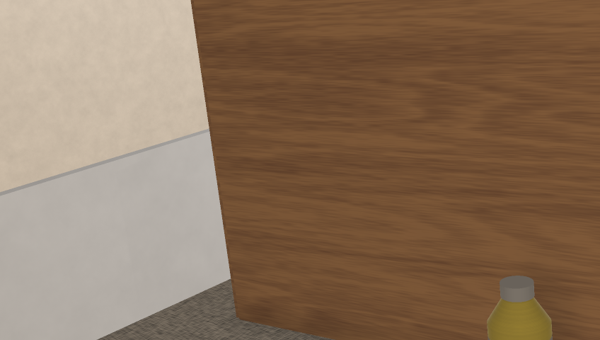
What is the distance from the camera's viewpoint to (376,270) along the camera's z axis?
985mm

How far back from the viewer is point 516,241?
875 millimetres

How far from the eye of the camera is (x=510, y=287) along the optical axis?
819mm

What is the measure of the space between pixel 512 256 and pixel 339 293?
0.724ft

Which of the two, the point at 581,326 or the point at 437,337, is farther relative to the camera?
the point at 437,337

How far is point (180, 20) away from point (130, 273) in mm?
2722

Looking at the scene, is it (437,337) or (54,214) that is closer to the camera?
(437,337)

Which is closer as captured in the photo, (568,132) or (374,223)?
(568,132)

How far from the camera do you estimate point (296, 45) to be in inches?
38.03

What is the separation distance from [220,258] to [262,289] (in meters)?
0.519

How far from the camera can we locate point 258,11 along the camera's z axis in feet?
3.228

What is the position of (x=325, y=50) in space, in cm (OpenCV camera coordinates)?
(2.6, -12.2, 94.6)

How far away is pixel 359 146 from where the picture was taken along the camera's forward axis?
3.128ft

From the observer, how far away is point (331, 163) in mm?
982

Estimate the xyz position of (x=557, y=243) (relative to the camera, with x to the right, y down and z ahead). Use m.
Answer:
(0.237, 0.067, 0.850)

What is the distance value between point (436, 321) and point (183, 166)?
26.85 inches

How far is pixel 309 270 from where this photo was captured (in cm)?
104.2
